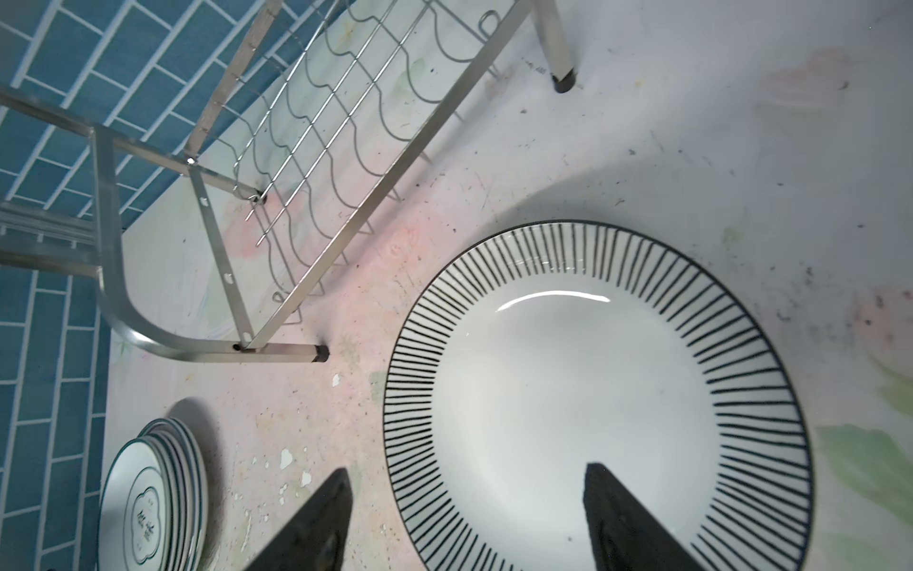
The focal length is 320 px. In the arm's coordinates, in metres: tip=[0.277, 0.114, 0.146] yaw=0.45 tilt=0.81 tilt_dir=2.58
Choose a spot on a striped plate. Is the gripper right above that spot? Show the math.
Striped plate: at (592, 395)
Spot straight below the gripper: (555, 420)
Error right in the image ≈ 0.022 m
Error up in the image ≈ 0.016 m
Image right, in the arm's axes = (cos(yaw), sin(yaw)) = (cos(0.45), sin(0.45)) = (0.900, 0.435)
Image up, in the arm's axes = (-sin(yaw), cos(yaw)) = (-0.435, 0.900)
Move = error right × image right + error up × image up = 0.022 × (0.900, 0.435) + 0.016 × (-0.435, 0.900) = (0.013, 0.024) m
Goal = tip + move = (0.277, 0.114) + (0.013, 0.024) = (0.290, 0.138) m
Length of the move = √(0.013² + 0.024²) = 0.027 m
Lined up (within 0.02 m)? 0.027 ≥ 0.02, so no
